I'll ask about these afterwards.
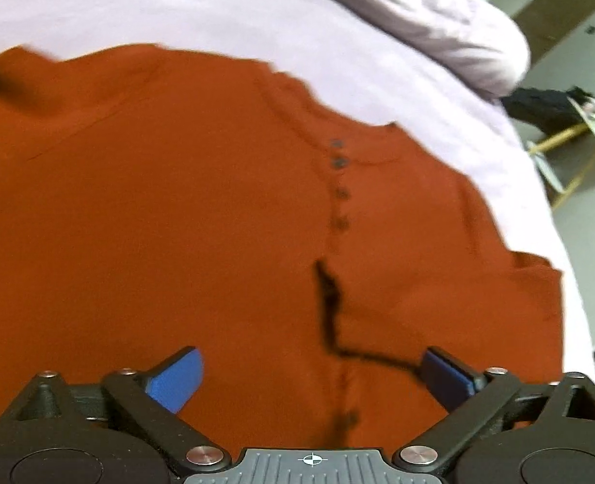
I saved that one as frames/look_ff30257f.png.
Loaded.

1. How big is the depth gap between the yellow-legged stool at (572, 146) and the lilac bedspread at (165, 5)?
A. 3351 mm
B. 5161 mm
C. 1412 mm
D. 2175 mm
C
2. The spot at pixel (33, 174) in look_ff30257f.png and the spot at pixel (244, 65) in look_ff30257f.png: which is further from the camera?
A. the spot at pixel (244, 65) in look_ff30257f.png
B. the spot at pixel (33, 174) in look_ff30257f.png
A
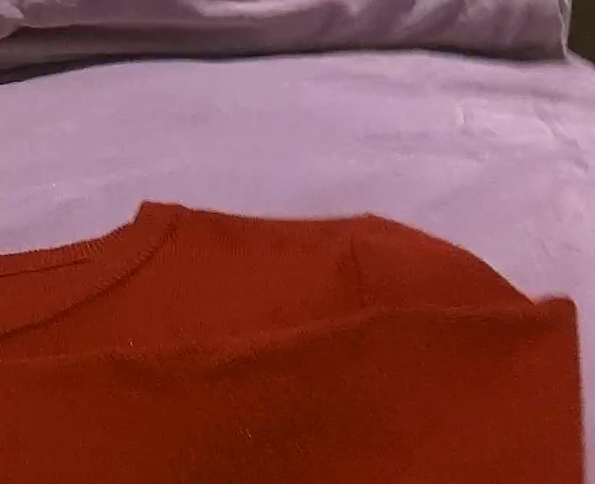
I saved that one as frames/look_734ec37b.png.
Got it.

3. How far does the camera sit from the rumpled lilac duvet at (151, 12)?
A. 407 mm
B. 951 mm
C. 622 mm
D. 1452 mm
C
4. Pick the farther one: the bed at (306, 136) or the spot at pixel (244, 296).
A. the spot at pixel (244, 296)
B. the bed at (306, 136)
B
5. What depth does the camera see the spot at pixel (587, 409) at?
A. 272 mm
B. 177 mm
B
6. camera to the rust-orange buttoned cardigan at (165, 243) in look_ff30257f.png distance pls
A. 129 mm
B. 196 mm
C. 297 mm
B
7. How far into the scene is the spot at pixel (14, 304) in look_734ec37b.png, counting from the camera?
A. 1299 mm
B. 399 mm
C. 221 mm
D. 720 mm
C
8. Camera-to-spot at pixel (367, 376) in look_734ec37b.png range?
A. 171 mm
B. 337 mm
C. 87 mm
A
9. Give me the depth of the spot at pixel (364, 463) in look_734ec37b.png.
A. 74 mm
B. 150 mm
B
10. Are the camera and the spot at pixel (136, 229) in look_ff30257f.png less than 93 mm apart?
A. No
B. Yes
A
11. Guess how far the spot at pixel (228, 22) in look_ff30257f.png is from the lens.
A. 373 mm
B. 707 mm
A
